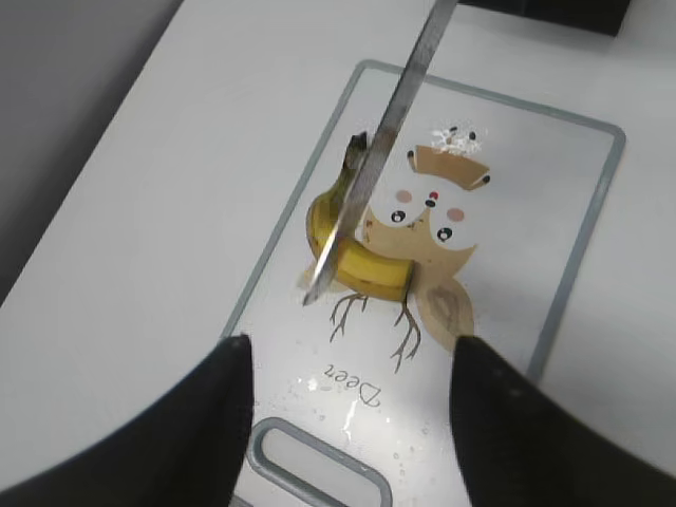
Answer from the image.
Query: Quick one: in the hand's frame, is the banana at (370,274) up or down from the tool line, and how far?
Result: down: 3.2 in
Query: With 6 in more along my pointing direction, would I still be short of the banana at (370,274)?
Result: yes
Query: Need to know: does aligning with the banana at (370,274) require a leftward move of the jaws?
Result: no
